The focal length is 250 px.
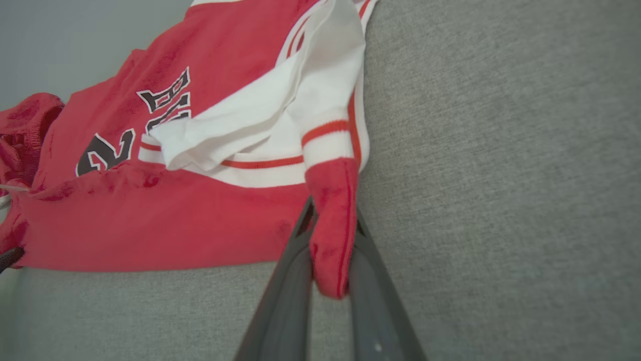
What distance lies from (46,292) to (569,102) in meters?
0.39

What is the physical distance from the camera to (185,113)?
0.18 meters

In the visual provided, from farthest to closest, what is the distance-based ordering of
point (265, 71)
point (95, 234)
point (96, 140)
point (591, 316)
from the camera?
point (96, 140)
point (95, 234)
point (265, 71)
point (591, 316)

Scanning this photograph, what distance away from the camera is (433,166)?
0.344 feet

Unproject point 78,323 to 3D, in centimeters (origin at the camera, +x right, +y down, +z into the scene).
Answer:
(-18.5, 11.0, 17.9)

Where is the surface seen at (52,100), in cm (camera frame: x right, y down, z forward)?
(-42.4, -12.5, 37.1)

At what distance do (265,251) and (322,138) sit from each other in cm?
6.6

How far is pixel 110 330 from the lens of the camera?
6.35 inches

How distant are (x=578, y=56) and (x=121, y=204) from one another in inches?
10.93

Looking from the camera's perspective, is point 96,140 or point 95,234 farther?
point 96,140

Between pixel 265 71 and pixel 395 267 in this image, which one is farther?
pixel 265 71

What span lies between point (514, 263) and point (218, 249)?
0.438ft

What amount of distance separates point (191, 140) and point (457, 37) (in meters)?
0.15

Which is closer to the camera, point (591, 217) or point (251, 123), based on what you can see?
point (591, 217)

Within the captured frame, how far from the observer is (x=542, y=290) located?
0.08 metres

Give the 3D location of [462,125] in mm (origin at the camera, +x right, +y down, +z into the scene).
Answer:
(61, -23, 105)

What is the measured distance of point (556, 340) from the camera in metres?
0.07

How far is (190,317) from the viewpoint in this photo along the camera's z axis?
0.446 feet

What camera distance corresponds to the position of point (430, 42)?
125 mm

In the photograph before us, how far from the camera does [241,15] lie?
0.634 feet

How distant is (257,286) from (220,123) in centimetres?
8.9

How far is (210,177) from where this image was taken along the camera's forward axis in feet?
0.48

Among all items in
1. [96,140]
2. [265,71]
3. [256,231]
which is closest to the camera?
[256,231]
